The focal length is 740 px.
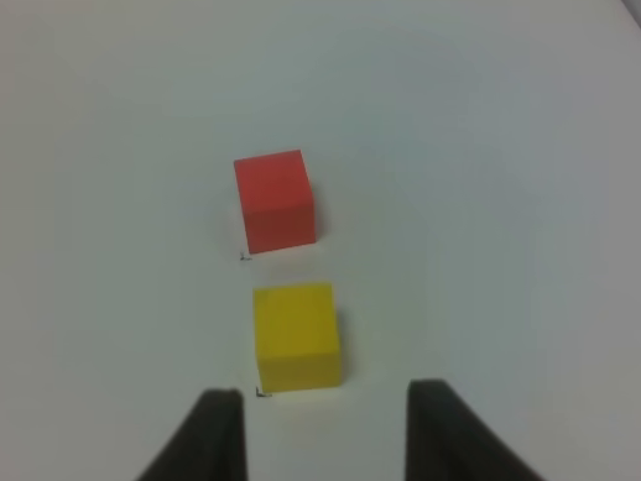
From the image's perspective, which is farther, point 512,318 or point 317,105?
point 317,105

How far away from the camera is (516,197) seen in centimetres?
45.5

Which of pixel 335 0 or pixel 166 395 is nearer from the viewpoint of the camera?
pixel 166 395

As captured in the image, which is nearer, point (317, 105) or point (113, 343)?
point (113, 343)

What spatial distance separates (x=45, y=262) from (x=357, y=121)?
0.221 meters

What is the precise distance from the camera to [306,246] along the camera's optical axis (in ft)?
1.447

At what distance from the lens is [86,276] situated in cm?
43.7

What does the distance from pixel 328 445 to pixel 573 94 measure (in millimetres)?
294

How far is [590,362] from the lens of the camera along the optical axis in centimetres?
38.4

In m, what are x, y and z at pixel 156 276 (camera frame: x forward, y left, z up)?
(0.434, 0.096, -0.021)

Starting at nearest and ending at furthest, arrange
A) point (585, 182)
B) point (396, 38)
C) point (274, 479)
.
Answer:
point (274, 479), point (585, 182), point (396, 38)

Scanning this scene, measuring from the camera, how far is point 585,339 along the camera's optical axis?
1.288 ft

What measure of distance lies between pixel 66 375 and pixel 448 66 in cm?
33.1

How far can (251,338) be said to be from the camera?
40.4 cm

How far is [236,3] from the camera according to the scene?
604mm

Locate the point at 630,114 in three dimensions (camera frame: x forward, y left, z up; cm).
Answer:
(49.3, -19.9, 8.1)

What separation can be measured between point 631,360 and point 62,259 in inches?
12.64

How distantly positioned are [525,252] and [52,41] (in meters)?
0.400

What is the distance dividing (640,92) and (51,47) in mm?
433

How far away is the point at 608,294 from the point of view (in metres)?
0.408

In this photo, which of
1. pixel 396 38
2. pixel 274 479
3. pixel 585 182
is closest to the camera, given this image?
pixel 274 479

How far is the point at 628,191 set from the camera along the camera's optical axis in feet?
1.485

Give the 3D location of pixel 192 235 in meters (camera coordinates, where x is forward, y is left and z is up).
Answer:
(0.452, 0.078, 0.003)
